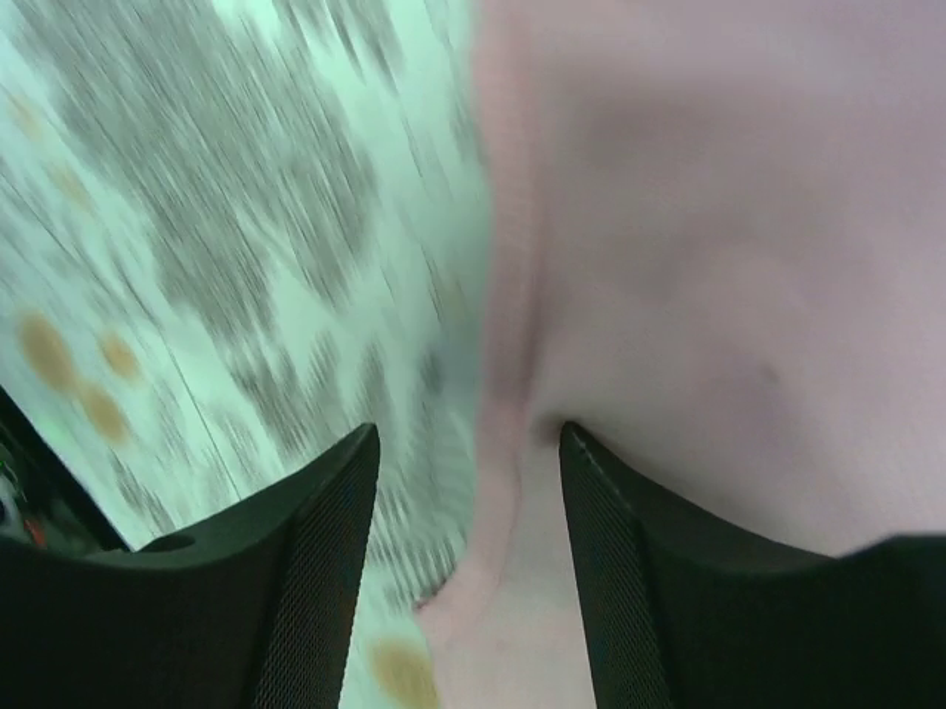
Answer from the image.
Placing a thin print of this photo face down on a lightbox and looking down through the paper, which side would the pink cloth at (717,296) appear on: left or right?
Left.
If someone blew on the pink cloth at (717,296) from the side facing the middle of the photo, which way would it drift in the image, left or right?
Right.
